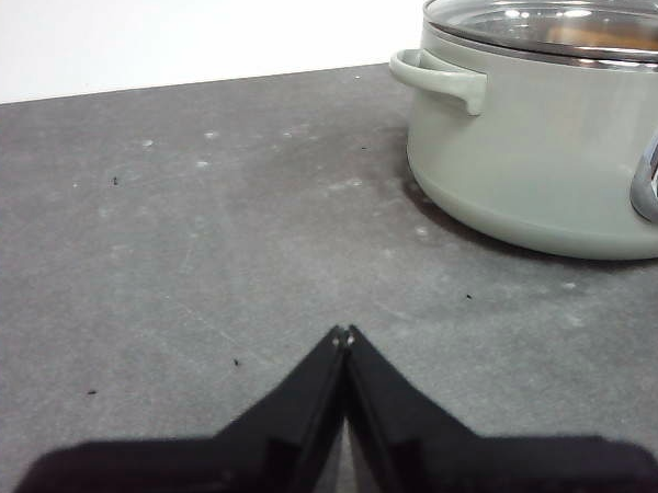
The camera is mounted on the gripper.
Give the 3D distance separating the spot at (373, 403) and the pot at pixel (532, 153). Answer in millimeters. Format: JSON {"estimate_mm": 244}
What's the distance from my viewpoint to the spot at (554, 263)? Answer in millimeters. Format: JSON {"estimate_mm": 333}
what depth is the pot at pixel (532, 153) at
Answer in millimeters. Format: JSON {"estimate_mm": 290}
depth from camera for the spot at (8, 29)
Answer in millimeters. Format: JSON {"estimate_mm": 597}
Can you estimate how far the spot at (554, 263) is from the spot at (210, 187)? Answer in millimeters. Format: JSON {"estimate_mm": 284}
